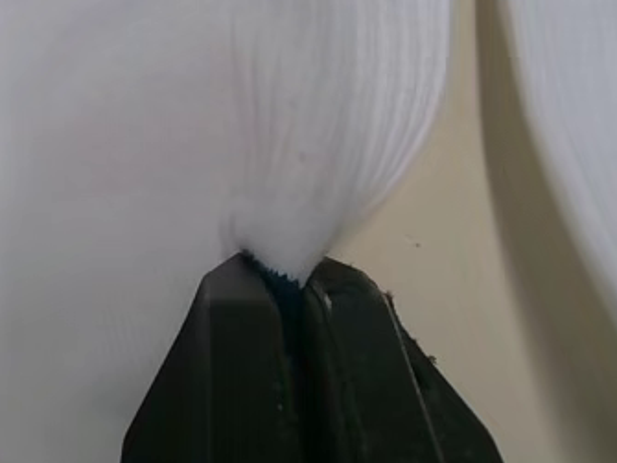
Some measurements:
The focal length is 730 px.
I want to know how far point (x=573, y=248) is from the camera. A rough figure will do. Reply in plain English.
Estimated at 11 centimetres.
Judge whether point (x=58, y=345) lies more than 7 centimetres away from the camera. Return a boolean.
True
distance camera point (x=531, y=23)
A rough figure will do. Reply in plain English.
12 centimetres, roughly.
How far is point (x=280, y=159) from where the picture was taken? A rough figure will do. Reply in plain English.
It's roughly 10 centimetres from the lens.
Measure how far point (x=573, y=248) and point (x=286, y=427) are from each other. A rough figure will do. Reply in plain English.
It's about 6 centimetres.
Estimate, in the real 3D scene, the distance from point (x=459, y=69) to point (x=58, y=345). A rough figure will do. Reply in plain English.
approx 7 centimetres
Pick the farther one: point (x=286, y=427) or point (x=564, y=397). Reply in plain English.
Point (x=564, y=397) is more distant.
How far apart are point (x=531, y=23) and point (x=564, y=397) in real space, point to point? A rough figure will do. Reply in plain English.
roughly 6 centimetres
